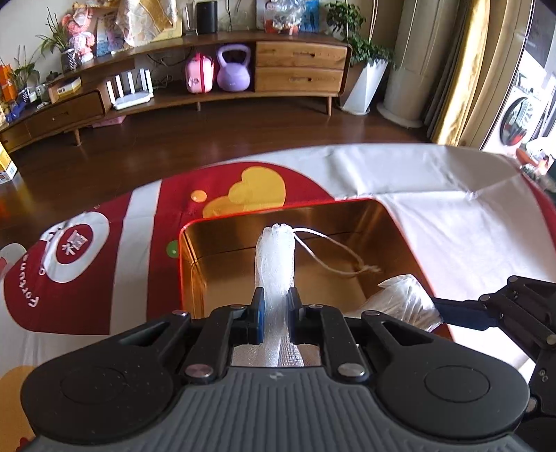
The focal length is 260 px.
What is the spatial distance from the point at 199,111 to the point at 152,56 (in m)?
0.501

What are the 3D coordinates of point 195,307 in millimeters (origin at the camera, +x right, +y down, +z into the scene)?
(-61, 59, 188)

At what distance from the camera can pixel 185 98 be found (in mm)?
1232

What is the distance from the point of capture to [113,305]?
21.2 cm

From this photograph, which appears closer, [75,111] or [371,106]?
[75,111]

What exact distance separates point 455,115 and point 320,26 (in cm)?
100.9

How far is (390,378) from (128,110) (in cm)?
159.0

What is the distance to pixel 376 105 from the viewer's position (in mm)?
1621

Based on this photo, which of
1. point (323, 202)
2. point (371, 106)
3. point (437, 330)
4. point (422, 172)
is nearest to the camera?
point (437, 330)

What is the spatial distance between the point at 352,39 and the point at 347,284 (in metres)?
1.519

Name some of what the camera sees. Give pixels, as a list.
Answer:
- mesh pouch (276, 259)

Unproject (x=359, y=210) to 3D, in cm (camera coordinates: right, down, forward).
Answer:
(8.0, -2.0, 23.7)

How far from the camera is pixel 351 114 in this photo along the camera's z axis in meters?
1.534

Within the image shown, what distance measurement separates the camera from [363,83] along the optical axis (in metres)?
1.327

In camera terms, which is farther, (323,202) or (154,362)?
(323,202)

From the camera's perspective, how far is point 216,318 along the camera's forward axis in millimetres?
86

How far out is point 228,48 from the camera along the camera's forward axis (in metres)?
1.094

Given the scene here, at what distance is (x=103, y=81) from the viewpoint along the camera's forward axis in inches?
40.42
